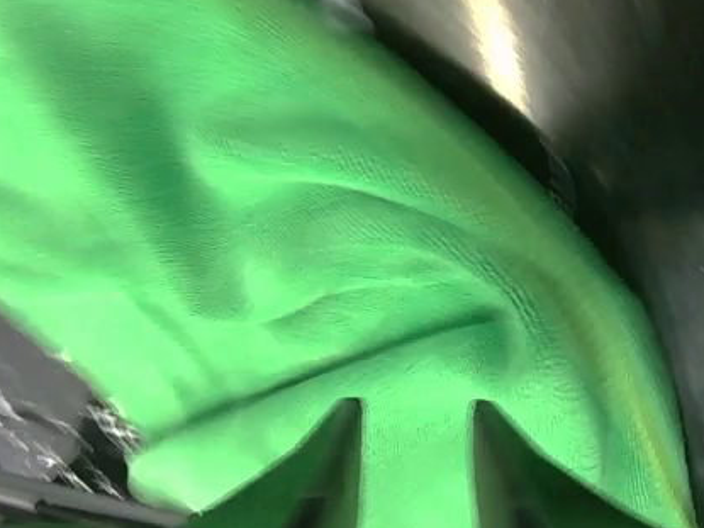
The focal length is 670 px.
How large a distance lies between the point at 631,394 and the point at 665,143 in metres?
0.063

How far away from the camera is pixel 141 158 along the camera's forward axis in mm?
206

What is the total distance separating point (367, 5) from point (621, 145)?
0.219 ft

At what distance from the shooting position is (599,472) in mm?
173

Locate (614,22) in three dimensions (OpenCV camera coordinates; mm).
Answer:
(53, -49, 134)

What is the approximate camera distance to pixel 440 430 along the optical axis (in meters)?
0.195

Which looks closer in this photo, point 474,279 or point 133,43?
point 474,279

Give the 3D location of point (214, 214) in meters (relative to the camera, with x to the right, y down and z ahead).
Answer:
(-0.040, -0.014, 0.204)

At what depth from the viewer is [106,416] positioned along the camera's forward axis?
36.8 centimetres

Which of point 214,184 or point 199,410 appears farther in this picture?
point 199,410

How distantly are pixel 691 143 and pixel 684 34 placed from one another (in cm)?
2.3

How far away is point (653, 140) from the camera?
0.464ft

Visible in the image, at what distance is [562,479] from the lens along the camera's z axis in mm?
91

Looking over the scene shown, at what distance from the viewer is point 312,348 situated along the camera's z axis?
0.216 meters

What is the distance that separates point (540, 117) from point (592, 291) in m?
0.042

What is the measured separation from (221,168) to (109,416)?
0.227 m

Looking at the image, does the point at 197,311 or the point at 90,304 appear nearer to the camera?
the point at 197,311

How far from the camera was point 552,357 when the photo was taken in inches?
6.28

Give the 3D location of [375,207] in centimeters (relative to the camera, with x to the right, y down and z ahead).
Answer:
(0.6, -1.4, 16.9)

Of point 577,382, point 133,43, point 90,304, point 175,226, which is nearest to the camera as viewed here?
point 577,382

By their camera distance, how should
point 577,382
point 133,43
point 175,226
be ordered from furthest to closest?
point 175,226 → point 133,43 → point 577,382

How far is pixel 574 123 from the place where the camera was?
0.149m
